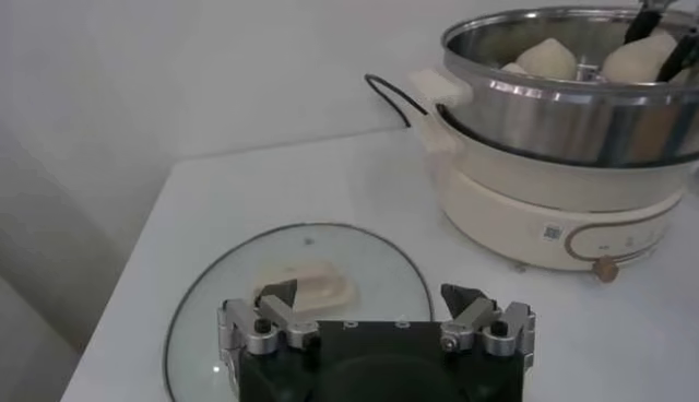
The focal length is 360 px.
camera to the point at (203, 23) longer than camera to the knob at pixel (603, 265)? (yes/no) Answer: Yes
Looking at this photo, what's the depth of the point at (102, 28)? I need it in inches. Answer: 20.7 inches
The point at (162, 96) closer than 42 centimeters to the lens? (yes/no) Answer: No
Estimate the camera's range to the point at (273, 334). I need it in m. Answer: 0.151 meters
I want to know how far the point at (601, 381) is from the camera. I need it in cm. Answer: 31.4 centimeters
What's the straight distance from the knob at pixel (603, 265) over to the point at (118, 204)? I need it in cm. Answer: 78.1 centimeters
